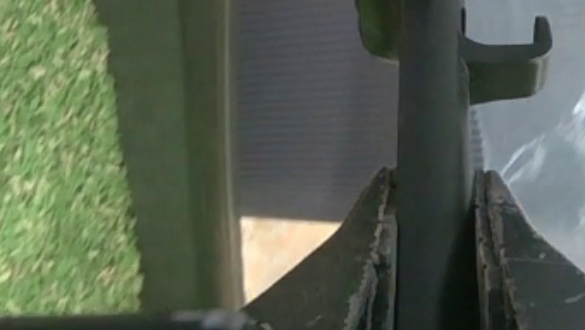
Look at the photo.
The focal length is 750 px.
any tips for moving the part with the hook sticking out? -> Move it slowly and keep the hook clear so it doesn't snag on anything.
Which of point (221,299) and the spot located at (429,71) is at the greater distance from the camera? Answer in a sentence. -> Between the spot located at (429,71) and point (221,299), the one that lies farther from the camera is point (221,299).
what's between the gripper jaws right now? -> A dark, straight bar is between the jaws.
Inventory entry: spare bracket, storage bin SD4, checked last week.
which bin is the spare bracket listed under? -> SD4
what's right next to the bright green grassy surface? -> a dark green strip
